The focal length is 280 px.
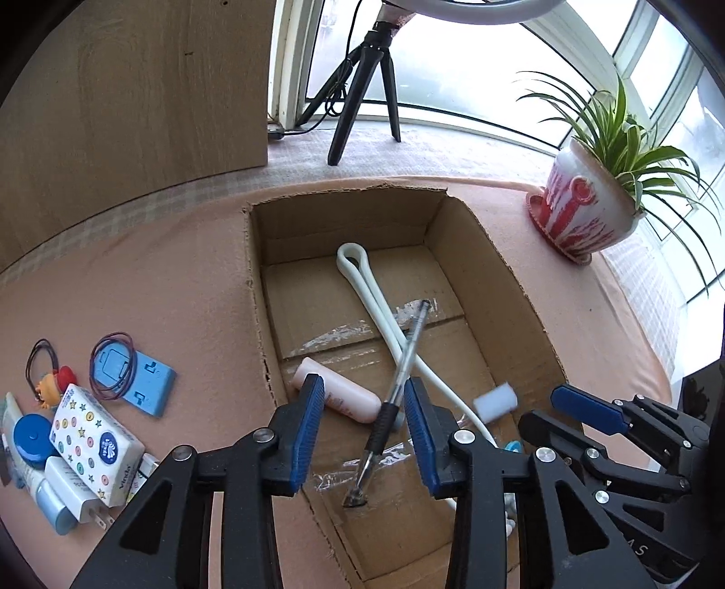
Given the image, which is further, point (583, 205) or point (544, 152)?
point (544, 152)

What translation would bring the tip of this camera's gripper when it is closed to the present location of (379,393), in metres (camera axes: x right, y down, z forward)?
(0.010, 0.022, 0.049)

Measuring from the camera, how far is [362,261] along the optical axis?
0.675ft

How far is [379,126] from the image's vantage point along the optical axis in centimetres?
38.8

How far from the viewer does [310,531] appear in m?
0.129

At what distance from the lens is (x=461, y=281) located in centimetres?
22.3

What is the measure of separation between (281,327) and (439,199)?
0.528 ft

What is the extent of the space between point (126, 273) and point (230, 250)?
10.4 centimetres

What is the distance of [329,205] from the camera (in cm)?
18.6

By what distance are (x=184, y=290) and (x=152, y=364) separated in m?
0.065

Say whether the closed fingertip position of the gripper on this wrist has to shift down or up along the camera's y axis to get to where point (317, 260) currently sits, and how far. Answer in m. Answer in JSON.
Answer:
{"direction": "up", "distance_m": 0.073}

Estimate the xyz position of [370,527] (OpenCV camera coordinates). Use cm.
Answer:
(0.4, 13.6, 13.4)

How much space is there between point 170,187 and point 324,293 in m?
0.229

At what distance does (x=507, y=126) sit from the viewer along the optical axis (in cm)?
52.7

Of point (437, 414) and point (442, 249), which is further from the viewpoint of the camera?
point (442, 249)

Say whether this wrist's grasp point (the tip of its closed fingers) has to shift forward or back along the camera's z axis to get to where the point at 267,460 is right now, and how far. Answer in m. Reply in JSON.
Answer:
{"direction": "back", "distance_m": 0.063}

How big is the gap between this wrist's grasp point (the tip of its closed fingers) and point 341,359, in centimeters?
5.7

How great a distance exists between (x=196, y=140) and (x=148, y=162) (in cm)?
6.0

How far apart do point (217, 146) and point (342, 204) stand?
7.04 inches

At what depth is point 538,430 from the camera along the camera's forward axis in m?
0.114

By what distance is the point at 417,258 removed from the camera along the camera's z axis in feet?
0.796

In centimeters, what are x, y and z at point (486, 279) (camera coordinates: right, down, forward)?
(9.5, -2.2, 20.0)

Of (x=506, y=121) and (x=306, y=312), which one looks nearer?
(x=306, y=312)

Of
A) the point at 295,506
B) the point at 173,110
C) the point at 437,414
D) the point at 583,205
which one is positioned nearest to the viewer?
the point at 437,414

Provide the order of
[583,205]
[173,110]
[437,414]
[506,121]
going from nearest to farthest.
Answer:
[437,414]
[173,110]
[583,205]
[506,121]

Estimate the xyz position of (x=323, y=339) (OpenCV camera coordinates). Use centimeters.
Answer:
(-2.8, 2.1, 18.9)

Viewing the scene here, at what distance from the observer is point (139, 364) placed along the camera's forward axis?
5.69 inches
